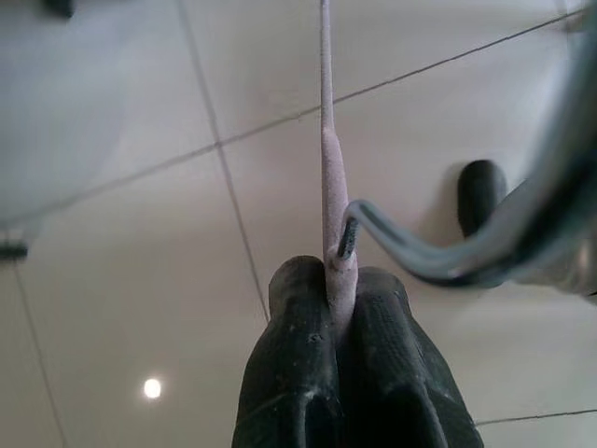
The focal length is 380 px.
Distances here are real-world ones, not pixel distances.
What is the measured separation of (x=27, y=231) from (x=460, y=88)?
941 millimetres

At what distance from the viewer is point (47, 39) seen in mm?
839

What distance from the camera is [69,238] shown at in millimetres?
830

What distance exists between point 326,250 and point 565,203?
10.0cm

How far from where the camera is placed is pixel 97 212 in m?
0.801

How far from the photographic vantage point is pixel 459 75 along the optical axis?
1.785ft

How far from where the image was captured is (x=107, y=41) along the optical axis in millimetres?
783

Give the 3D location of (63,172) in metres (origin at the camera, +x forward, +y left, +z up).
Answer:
(0.829, 0.514, 0.110)

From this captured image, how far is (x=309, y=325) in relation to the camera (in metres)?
0.067

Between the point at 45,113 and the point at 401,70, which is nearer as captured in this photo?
the point at 401,70

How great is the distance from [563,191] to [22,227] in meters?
1.042

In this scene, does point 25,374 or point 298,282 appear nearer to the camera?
point 298,282

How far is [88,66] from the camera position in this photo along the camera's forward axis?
2.641 feet

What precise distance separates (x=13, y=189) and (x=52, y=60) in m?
0.308

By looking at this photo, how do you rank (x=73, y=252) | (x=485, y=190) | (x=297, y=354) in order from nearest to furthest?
1. (x=297, y=354)
2. (x=485, y=190)
3. (x=73, y=252)

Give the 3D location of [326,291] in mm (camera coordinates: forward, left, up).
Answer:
(78, -6, -14)

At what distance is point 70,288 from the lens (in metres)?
0.833
